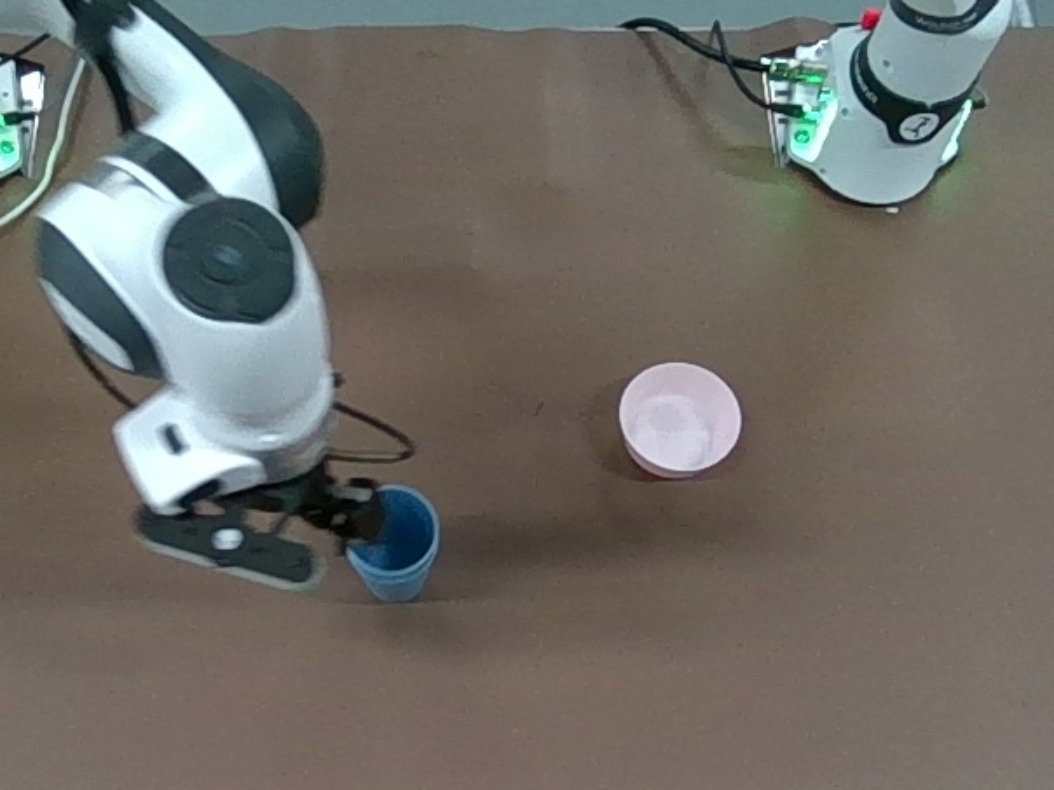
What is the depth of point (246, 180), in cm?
63.0
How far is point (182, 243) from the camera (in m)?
0.56
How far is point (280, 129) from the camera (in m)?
0.63
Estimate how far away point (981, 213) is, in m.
1.27
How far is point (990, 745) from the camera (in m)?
1.06
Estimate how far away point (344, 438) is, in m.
1.19
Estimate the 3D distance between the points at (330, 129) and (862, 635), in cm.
79.8
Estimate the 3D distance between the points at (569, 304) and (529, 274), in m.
0.06
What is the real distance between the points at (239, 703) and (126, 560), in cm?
19.1
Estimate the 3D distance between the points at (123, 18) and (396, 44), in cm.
79.7
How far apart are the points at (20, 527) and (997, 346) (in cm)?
103.8
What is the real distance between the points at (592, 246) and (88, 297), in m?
0.79
